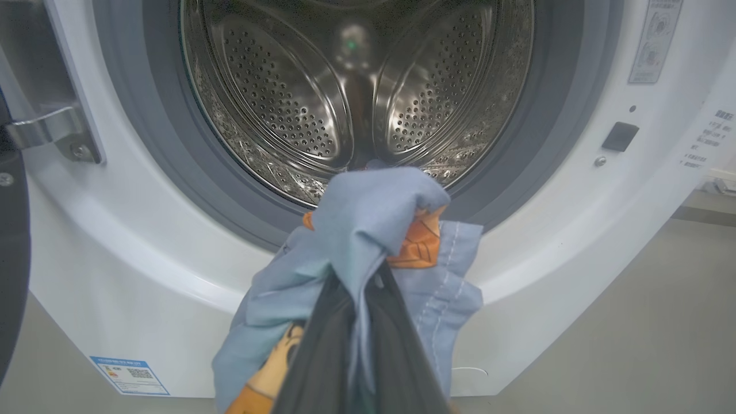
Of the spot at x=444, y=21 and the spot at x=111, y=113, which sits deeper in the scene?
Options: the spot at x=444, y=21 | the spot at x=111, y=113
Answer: the spot at x=444, y=21
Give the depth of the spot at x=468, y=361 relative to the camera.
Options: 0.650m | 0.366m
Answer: 0.366m
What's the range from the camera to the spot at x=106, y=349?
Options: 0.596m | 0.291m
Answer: 0.291m
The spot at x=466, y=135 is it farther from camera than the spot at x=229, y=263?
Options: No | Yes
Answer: Yes
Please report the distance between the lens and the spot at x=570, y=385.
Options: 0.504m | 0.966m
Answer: 0.504m
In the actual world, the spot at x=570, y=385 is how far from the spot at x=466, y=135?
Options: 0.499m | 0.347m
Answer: 0.499m
